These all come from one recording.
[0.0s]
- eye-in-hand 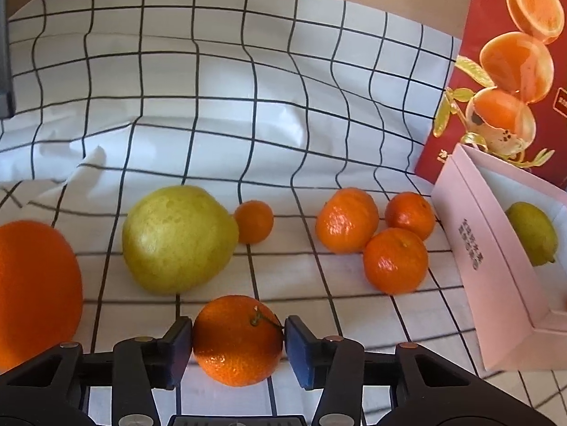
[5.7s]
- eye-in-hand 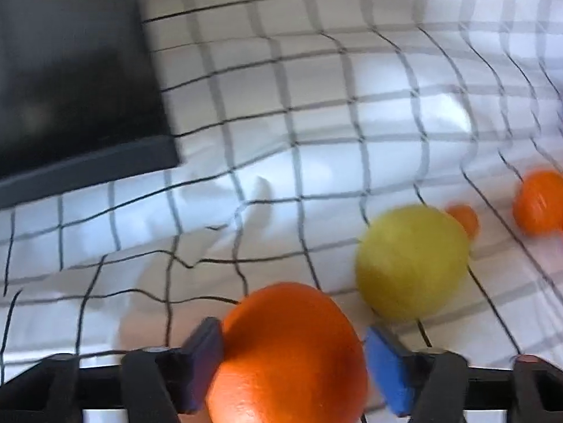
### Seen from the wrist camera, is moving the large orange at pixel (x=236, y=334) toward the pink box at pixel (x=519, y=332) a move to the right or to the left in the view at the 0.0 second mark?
right

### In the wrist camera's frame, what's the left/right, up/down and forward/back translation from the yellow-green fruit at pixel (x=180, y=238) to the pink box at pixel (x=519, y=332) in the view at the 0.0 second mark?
0.205 m to the right, 0.059 m down and 0.019 m back

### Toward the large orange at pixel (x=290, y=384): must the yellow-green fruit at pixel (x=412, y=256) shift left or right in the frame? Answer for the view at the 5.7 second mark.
left

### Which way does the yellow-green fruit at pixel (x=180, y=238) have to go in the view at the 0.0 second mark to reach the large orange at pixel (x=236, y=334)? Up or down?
down

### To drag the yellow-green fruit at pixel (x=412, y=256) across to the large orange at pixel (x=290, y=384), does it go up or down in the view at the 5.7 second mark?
down

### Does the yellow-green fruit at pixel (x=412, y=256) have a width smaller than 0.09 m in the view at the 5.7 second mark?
yes

